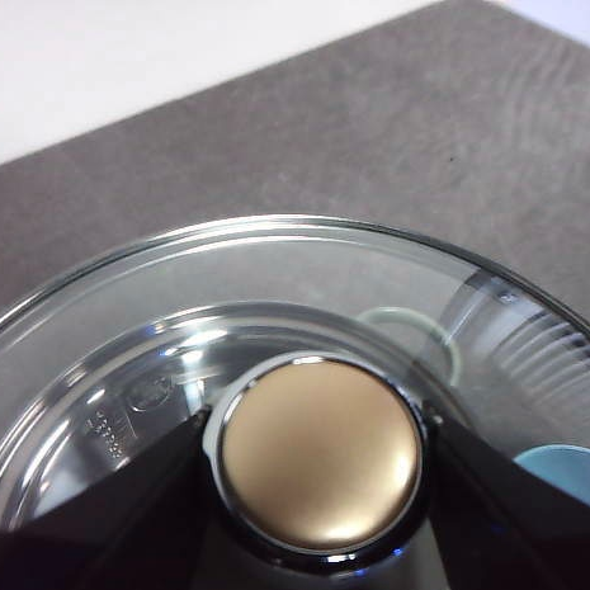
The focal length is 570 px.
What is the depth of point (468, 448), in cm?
10.5
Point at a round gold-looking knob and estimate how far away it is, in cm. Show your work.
Pixel: (321, 443)
Edge pixels: (221, 456), (419, 456)
Span in pixels = 419 - 221 = 198 px
Actual span ~ 3.5 cm
Distance = focal length * actual span / span in pixels = 570 * 3.5 / 198 = 10.1 cm
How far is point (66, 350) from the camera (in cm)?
17.1
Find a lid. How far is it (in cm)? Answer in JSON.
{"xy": [140, 339], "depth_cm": 17.7}
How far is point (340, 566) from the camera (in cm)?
9.1
